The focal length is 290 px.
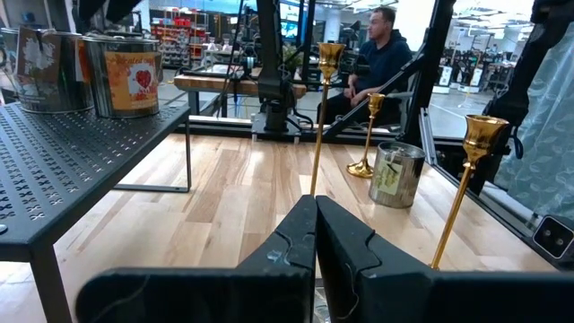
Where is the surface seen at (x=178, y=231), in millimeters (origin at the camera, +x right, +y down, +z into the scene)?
(-152, 93, 395)

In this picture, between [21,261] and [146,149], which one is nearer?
[21,261]

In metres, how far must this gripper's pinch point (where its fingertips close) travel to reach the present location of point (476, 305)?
0.075

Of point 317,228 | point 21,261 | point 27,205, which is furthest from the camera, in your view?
point 27,205

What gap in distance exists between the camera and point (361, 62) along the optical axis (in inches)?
78.06

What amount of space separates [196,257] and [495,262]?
15.63 inches

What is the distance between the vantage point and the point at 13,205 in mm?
176

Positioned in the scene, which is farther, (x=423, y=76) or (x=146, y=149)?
(x=423, y=76)

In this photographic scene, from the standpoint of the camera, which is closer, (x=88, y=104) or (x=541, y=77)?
(x=88, y=104)

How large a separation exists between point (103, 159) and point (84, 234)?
186 mm

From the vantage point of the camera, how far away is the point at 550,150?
2.426m

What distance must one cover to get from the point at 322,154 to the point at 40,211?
606mm

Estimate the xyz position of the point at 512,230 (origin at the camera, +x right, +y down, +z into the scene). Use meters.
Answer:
(0.361, 0.107, 0.465)

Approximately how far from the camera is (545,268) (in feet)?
1.263

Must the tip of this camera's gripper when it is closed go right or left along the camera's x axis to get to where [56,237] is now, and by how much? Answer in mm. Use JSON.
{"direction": "left", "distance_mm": 146}

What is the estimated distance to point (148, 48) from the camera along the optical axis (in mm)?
355

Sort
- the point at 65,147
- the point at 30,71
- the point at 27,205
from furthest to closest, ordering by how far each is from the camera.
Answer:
the point at 30,71, the point at 65,147, the point at 27,205

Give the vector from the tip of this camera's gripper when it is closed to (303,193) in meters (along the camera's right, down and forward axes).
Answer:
(0.016, 0.035, 0.423)

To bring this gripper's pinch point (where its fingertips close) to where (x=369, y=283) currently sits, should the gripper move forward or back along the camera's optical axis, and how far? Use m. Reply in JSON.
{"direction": "back", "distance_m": 0.055}

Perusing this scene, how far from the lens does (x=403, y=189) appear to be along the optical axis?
491mm

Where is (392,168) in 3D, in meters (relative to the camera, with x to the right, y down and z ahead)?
(0.170, 0.007, 0.479)

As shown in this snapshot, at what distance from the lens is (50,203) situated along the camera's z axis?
18.1 centimetres

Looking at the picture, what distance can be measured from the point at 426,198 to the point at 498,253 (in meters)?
0.161

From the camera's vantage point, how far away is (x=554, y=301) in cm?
3.6

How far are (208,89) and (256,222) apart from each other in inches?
61.58

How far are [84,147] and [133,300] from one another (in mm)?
290

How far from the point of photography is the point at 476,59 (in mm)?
3209
